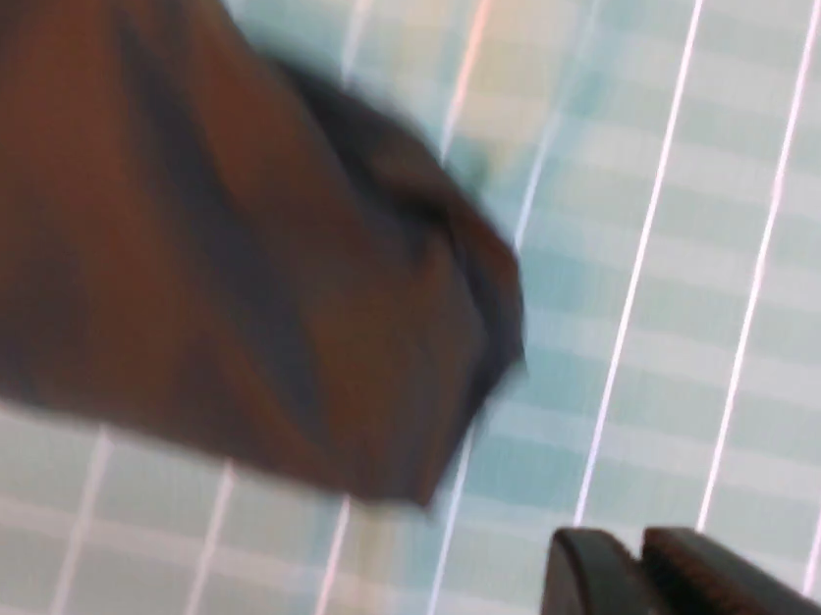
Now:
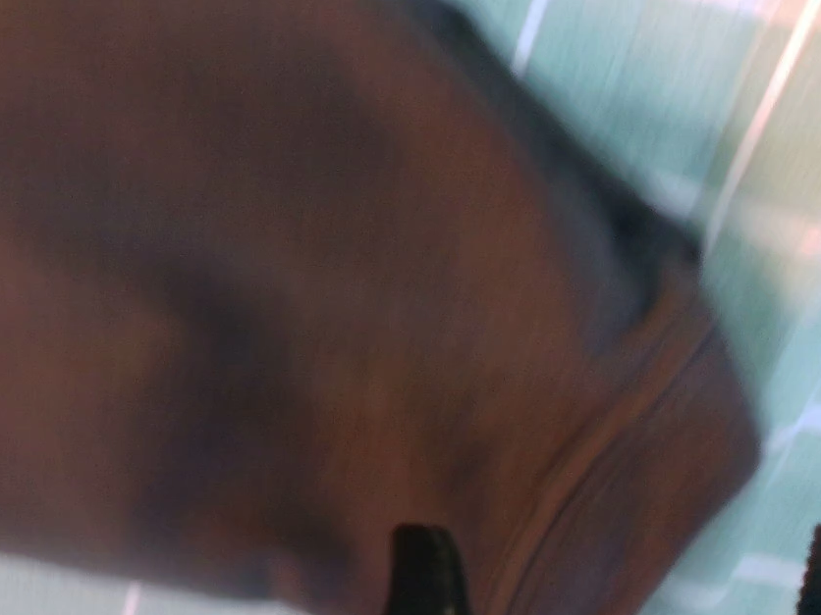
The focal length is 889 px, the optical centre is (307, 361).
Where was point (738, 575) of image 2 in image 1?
[451, 473]
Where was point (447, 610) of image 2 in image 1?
on the gripper
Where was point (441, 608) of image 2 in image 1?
on the gripper
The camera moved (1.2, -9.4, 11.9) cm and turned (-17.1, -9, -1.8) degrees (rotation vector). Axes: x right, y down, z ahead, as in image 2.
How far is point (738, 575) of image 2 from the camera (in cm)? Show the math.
Same point in image 1: (451, 473)
Lens distortion: small
Corrected for the turn = (451, 473) rotated by (17.1, 9, 1.8) degrees = (602, 211)
Disparity in y = 211 - 575 = -364 px
Pixels from centre = 211 - 361 = -150 px
Depth = (focal length · move down - pixels from centre · move ahead) / disparity = (889 · (-9.4) - (-150) · 11.9) / (-364) = (-8356.6 - (-1785)) / (-364) = -6571.6 / (-364) = 18.1 cm
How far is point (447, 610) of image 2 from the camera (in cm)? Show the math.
Same point in image 1: it moves with the camera, so can't triangulate
Depth ≈ 9.1 cm
